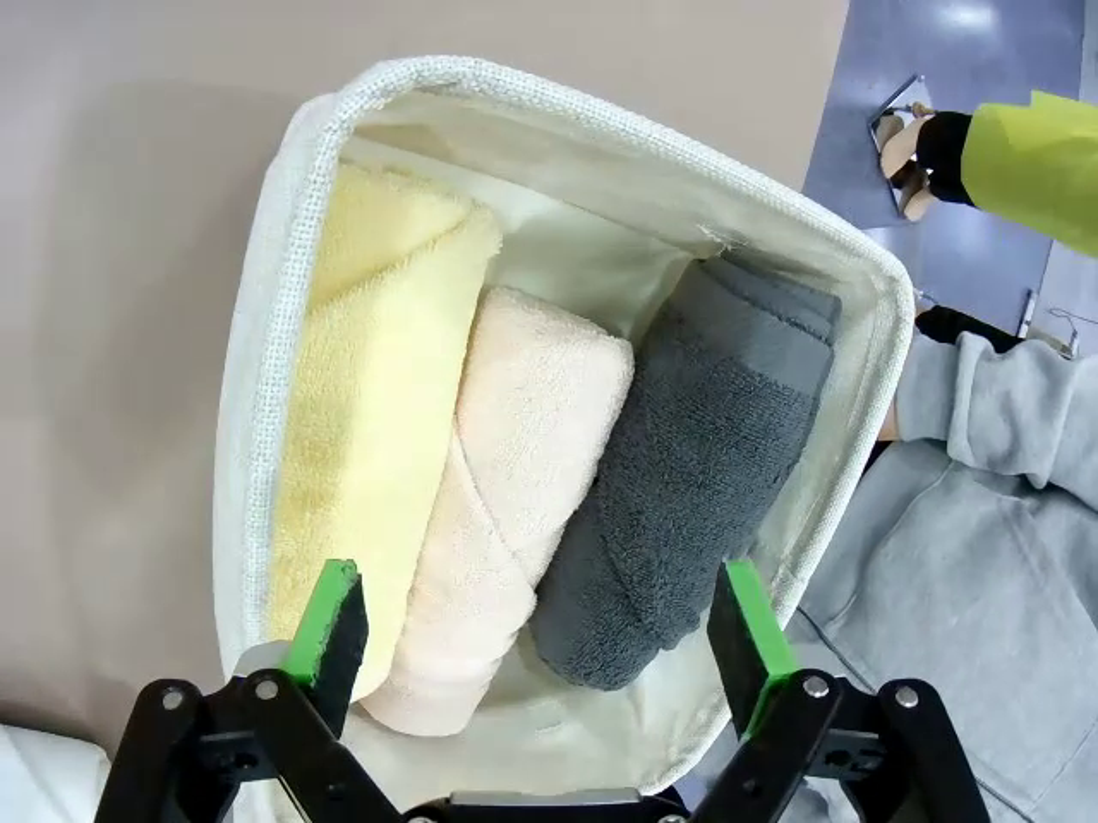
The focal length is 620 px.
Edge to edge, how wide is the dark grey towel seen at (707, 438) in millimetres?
72 millimetres
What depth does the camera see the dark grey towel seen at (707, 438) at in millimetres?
233 millimetres
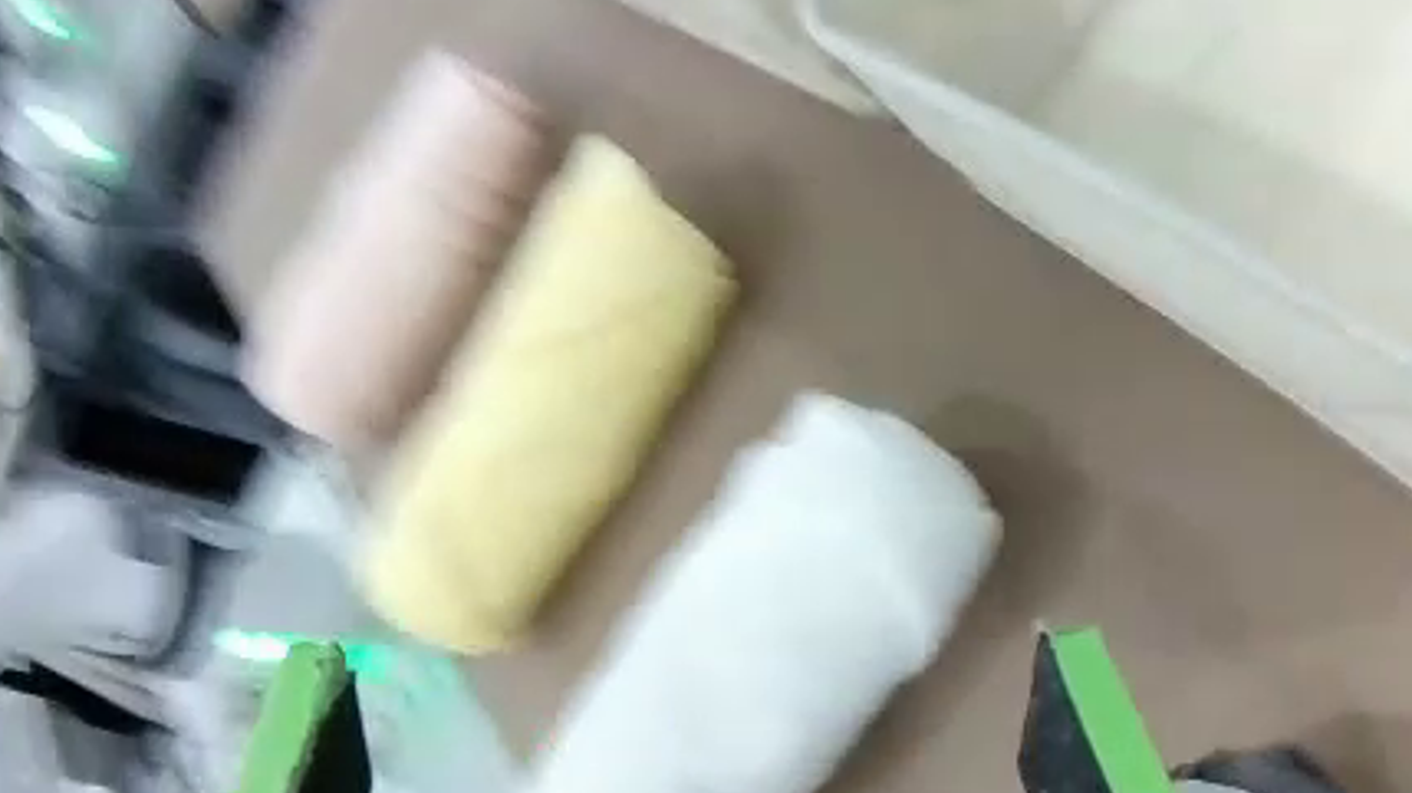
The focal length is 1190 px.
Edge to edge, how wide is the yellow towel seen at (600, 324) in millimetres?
92 millimetres
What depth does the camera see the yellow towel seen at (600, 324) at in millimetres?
473 millimetres
